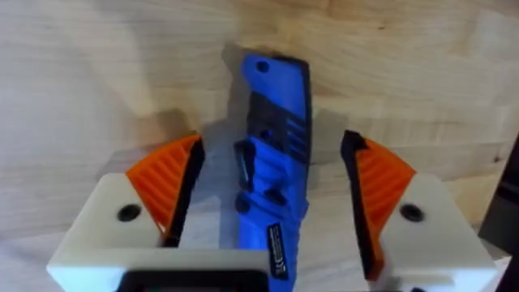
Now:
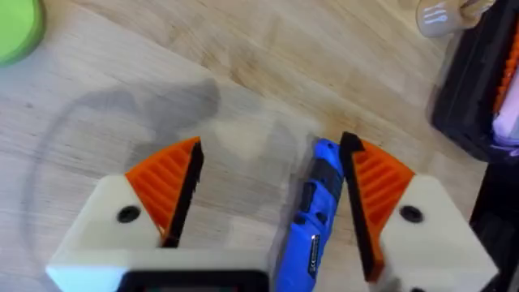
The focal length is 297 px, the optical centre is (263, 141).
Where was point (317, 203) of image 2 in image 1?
[263, 174]
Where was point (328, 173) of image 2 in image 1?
[274, 119]
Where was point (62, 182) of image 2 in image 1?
out of view
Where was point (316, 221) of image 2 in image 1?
[268, 205]
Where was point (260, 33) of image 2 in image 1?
out of view
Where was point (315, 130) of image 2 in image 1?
[240, 33]
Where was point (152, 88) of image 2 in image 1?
out of view
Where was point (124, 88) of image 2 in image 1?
out of view
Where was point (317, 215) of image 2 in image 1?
[268, 194]
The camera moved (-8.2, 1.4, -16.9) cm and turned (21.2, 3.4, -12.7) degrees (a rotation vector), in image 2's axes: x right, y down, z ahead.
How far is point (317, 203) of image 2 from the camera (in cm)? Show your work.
In image 1: (263, 174)
Lens distortion: small
Without the rotation = (263, 174) rotated by (-21.2, -3.4, 12.7) degrees = (223, 292)
Disparity in x = 223 - 317 = -94 px
Pixels from centre = 223 - 263 = -40 px
Depth = (focal length * move right - pixels from centre * move ahead) / disparity = (297 * (-8.2) - (-40) * (-16.9)) / (-94) = (-2435.4 - 676) / (-94) = -3111.4 / (-94) = 33.1 cm
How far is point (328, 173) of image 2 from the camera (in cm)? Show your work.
In image 1: (274, 119)
Lens distortion: small
Without the rotation = (274, 119) rotated by (-21.2, -3.4, 12.7) degrees = (249, 232)
Disparity in x = 249 - 328 = -79 px
Pixels from centre = 249 - 263 = -14 px
Depth = (focal length * move right - pixels from centre * move ahead) / disparity = (297 * (-8.2) - (-14) * (-16.9)) / (-79) = (-2435.4 - 236.6) / (-79) = -2672 / (-79) = 33.8 cm
